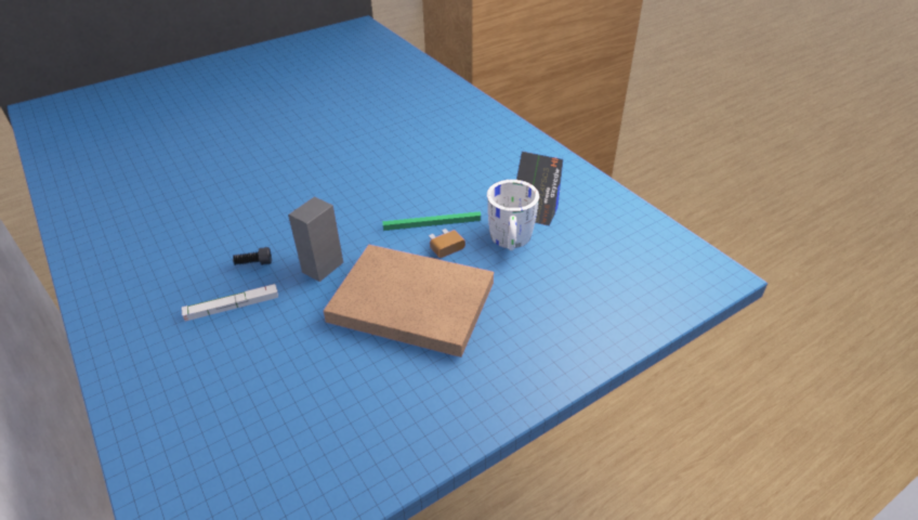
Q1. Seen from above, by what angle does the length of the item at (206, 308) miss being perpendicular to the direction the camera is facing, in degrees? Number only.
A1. 20

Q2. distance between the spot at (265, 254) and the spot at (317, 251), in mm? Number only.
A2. 92

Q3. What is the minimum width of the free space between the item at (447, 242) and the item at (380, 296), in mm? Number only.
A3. 23

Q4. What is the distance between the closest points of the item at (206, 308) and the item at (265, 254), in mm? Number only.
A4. 48

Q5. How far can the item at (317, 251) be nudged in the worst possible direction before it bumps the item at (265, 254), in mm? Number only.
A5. 47

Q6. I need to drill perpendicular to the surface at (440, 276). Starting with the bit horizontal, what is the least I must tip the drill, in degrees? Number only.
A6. 90

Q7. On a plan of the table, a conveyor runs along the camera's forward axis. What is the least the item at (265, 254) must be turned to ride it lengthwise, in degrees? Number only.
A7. 80

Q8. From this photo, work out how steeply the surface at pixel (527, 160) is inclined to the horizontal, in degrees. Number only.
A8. 61

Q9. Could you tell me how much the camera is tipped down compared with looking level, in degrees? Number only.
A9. 42

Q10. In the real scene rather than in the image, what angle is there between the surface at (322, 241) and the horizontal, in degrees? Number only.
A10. 90

